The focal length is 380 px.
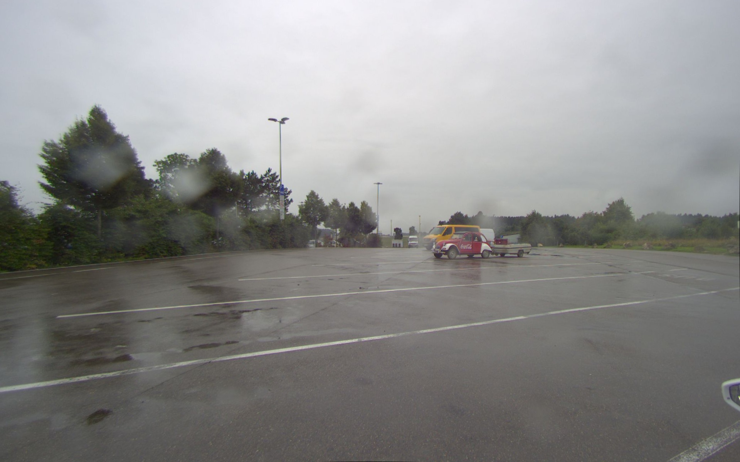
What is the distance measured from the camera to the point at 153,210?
19.2 meters

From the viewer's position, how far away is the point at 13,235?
1307 centimetres

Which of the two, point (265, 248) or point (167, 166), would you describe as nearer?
point (265, 248)

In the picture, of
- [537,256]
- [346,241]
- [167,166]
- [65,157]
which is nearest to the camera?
[65,157]

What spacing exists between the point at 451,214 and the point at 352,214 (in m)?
16.0

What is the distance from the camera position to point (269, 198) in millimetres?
63879

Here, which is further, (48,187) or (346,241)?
(346,241)

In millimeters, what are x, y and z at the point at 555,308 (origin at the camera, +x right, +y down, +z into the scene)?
(3508, 1382, 7290)

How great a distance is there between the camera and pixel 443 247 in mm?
21050

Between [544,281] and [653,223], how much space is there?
2787 inches

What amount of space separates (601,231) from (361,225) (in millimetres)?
46637

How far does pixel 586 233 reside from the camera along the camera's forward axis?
65.1 meters

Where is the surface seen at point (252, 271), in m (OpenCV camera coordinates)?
(-4.09, 1.24, 12.87)

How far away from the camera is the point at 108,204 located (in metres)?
16.9

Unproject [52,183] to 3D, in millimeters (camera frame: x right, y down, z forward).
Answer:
(-13118, -1995, 15566)

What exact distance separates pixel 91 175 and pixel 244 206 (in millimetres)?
41550

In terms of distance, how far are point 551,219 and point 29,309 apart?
77.3 m

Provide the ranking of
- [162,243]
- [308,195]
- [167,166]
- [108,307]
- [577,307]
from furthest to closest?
[167,166] > [308,195] > [162,243] > [108,307] > [577,307]

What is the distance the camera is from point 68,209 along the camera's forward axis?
1580 centimetres

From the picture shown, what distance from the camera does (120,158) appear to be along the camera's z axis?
54.5ft

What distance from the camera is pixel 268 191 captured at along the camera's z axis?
5921cm

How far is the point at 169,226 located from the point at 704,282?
74.1 ft

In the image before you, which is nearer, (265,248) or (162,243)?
(162,243)
